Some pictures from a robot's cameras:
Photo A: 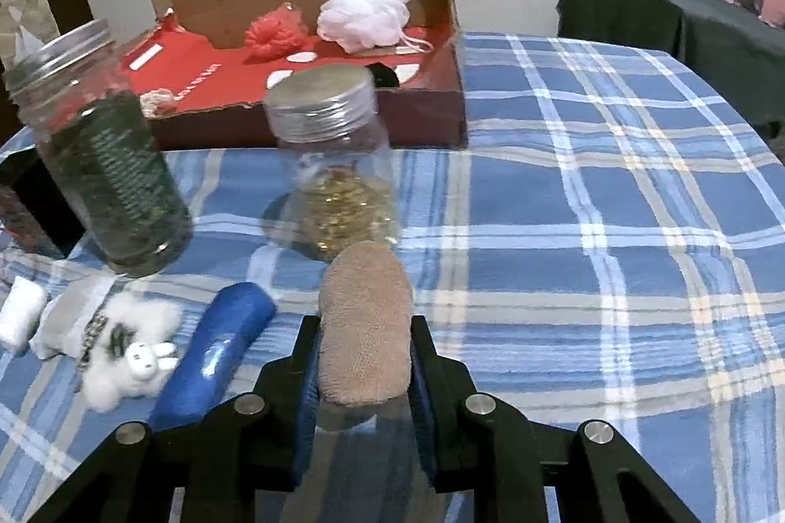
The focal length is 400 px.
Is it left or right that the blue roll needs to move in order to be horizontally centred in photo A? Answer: right
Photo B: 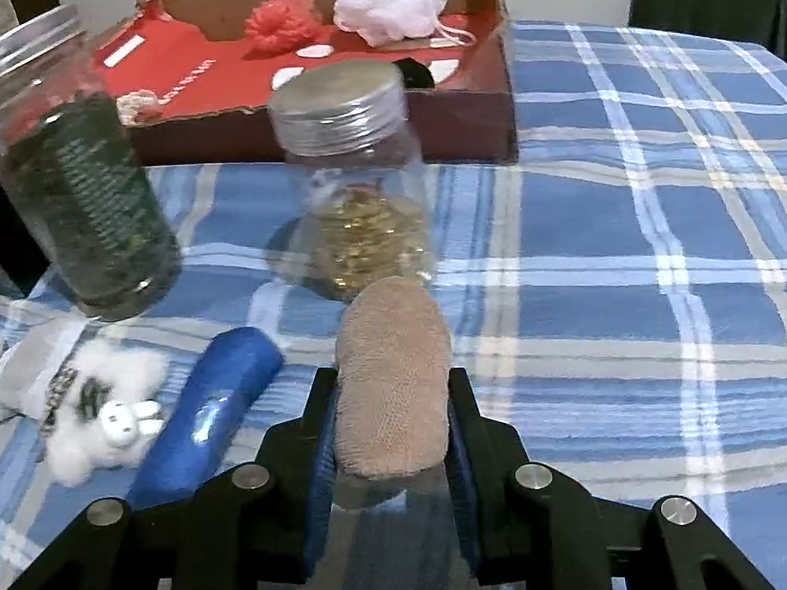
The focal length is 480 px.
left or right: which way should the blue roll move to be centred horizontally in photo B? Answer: right
